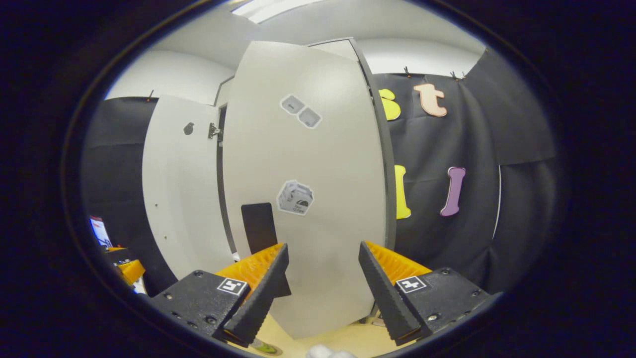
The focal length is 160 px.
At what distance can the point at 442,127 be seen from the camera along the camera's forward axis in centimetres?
62.7

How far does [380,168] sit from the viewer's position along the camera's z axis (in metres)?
0.267

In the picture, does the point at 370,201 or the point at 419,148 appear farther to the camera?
the point at 419,148

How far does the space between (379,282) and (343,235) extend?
189 mm

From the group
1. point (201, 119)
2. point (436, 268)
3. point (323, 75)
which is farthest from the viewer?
point (436, 268)

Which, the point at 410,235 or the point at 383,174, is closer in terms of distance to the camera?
the point at 383,174

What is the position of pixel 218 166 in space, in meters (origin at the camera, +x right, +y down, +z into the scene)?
(-0.331, -0.063, 0.453)

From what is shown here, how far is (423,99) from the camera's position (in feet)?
2.144

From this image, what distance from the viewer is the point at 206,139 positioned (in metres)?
0.401

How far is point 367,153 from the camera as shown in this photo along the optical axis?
0.873 feet

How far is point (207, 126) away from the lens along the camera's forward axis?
39.4 centimetres

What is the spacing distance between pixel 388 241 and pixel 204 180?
0.520 metres

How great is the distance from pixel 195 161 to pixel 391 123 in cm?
91.7

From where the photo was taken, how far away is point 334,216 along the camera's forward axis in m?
0.267

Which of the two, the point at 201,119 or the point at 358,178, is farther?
the point at 201,119

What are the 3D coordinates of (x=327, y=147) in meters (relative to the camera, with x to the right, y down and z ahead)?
(0.015, -0.069, 0.264)

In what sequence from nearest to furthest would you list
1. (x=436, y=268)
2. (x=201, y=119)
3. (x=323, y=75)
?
(x=323, y=75)
(x=201, y=119)
(x=436, y=268)

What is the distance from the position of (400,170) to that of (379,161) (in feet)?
1.907

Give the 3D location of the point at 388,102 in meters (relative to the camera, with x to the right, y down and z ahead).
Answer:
(0.412, -0.535, 0.748)

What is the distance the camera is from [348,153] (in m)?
0.266

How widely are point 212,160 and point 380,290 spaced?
1.784 feet

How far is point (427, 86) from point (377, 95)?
0.827 metres

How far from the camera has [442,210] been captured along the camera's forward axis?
0.650 meters
